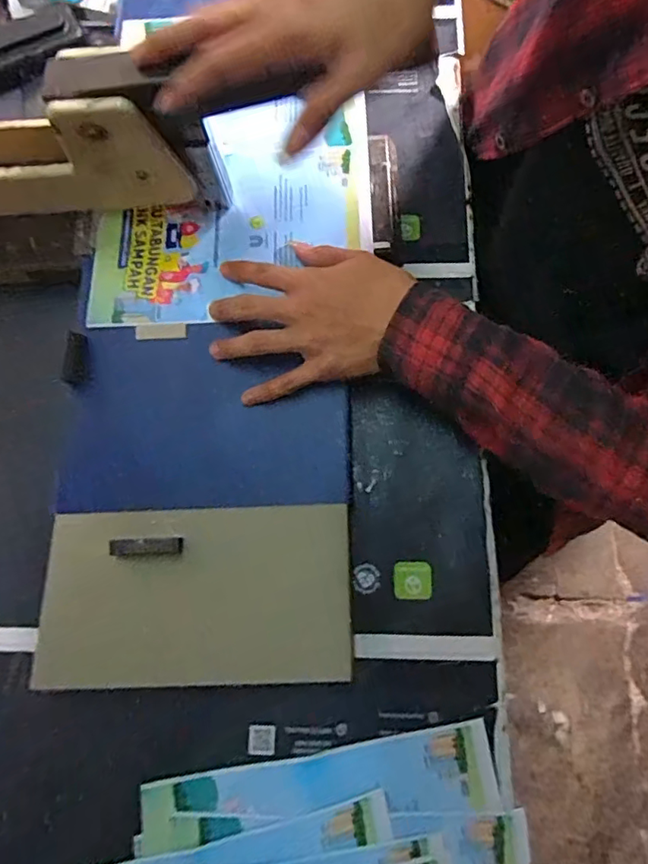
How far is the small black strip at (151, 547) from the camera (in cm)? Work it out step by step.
Endpoints: (108, 549), (184, 547)
Real span ≈ 5.0 cm
Apparent span = √((184 - 108)² + (549 - 547)²) = 76 px
Focal length ≈ 550 px
Distance = focal length × real span / apparent span = 550 × 5.0 / 76 = 36.2 cm
